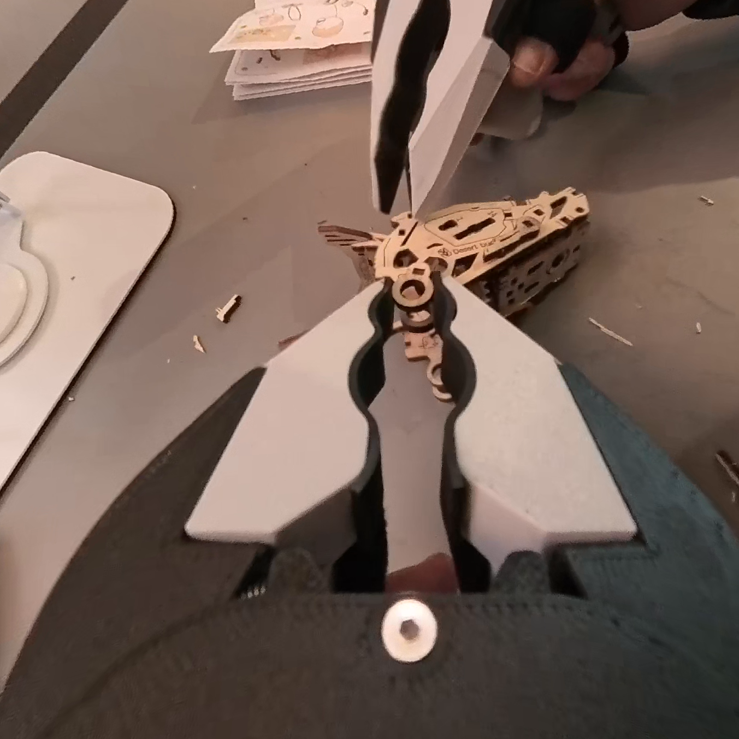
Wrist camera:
[request] What distance separates the spot at <200, 285> from the spot at <640, 542>? Answer in centimetres. Answer in JSON.
[reply] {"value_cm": 25.1}
[request] Where along the depth axis is the spot at <311, 536>, counting from the camera? Answer in centimetres. Answer in JSON.
[reply] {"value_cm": 7.0}
[request] which is nearer, the spot at <320, 25> or the spot at <668, 492>
Answer in JSON.
[reply] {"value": "spot at <668, 492>"}
[request] What depth does the camera see the spot at <241, 332> at? Answer in centimetres. Answer in JSON.
[reply] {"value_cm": 24.4}
[request] I'd like to know the distance between the spot at <241, 332> and the spot at <587, 457>. Answer in centimetres. Answer in JSON.
[reply] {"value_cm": 20.3}
